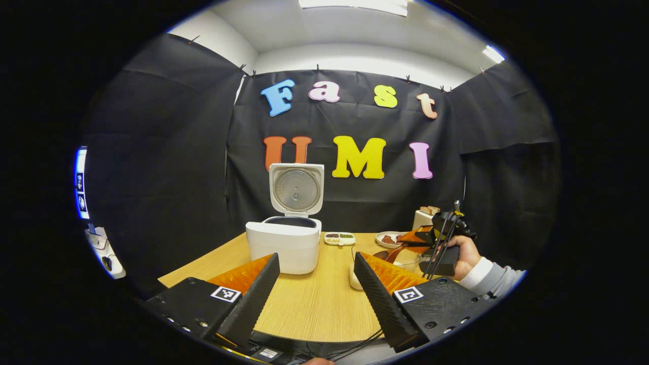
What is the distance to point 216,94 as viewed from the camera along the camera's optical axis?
0.77m

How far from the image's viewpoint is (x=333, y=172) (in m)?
1.01

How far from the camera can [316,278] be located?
0.43 metres

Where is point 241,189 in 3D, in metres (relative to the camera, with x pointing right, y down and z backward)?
(-0.570, 0.034, -1.011)

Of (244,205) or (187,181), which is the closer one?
(187,181)

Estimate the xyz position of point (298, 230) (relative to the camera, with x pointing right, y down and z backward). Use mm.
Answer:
(-73, 150, -451)

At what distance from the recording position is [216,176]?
35.60 inches

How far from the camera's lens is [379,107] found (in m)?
0.99

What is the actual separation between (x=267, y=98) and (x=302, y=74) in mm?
361

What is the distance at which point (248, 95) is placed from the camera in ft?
3.21

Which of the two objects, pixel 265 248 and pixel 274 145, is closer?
pixel 265 248

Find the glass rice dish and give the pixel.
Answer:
(355, 283)

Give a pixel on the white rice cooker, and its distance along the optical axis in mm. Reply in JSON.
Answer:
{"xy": [291, 246], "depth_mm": 421}

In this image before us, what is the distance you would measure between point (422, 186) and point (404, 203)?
0.19 m

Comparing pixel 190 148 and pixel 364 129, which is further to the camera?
pixel 364 129

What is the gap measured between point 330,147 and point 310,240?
2.388 feet

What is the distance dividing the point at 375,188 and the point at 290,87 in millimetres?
1047

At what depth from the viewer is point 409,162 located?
3.221 feet

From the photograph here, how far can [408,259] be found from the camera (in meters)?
0.52
